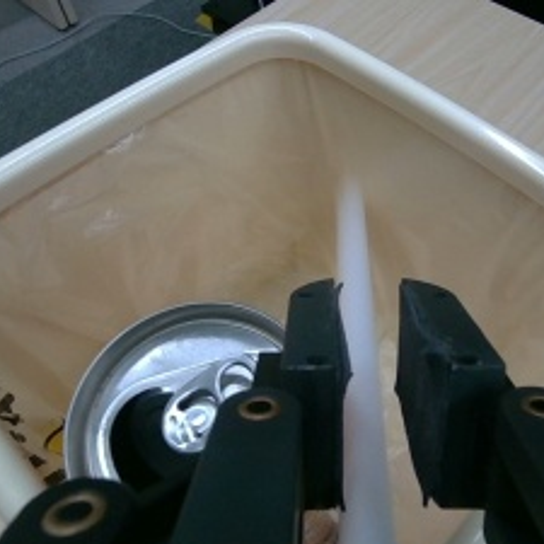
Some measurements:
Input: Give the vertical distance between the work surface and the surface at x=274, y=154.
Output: 10.2 cm
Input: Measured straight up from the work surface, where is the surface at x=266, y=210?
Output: 7.4 cm
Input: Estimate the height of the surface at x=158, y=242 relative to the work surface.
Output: 9.4 cm
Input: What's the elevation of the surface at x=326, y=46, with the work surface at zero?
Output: 14.7 cm
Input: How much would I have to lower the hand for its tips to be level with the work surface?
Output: 15.9 cm
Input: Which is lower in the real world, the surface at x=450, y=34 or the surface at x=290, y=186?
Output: the surface at x=450, y=34
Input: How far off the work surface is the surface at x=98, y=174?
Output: 13.4 cm
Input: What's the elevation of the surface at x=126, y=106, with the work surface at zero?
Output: 14.8 cm
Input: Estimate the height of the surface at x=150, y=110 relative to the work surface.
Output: 14.3 cm
